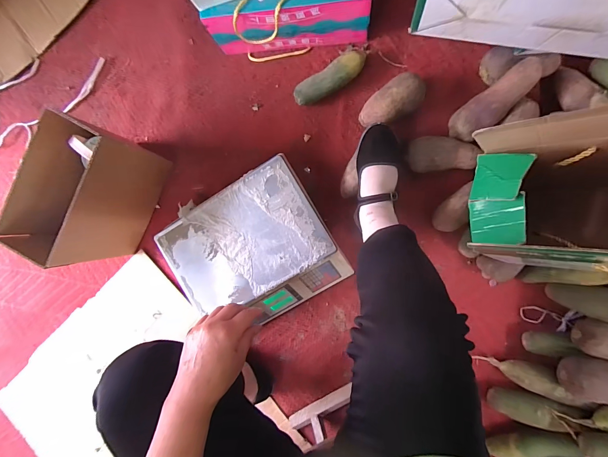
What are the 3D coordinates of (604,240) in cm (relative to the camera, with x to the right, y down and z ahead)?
(52.4, 2.1, 52.7)

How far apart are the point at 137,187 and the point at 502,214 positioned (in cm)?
68.4

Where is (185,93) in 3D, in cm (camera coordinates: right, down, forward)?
(-29.7, -33.7, 75.6)

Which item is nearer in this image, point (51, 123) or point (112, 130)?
point (51, 123)

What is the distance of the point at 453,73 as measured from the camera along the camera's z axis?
0.668 m

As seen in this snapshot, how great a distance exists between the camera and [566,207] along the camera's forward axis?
56.1 cm

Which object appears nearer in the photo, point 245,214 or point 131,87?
point 245,214

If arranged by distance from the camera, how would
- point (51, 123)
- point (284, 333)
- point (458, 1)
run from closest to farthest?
point (458, 1)
point (51, 123)
point (284, 333)

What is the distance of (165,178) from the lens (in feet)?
2.495

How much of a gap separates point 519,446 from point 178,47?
3.940ft

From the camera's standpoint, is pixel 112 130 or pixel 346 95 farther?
pixel 112 130

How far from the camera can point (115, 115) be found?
2.619 feet

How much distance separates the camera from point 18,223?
0.584 metres

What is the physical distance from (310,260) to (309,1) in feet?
1.622

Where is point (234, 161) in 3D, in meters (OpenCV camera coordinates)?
(-0.167, -0.161, 0.732)

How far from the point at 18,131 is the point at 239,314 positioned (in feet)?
3.140

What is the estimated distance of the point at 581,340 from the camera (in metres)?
0.565

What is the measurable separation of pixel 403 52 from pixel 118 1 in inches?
29.61

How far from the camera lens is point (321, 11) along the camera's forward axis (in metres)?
0.585

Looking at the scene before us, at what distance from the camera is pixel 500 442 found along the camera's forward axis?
0.648m

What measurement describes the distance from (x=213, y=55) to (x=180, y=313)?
66.5 centimetres

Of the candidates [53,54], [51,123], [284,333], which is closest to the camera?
[51,123]

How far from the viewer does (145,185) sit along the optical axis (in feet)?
2.281
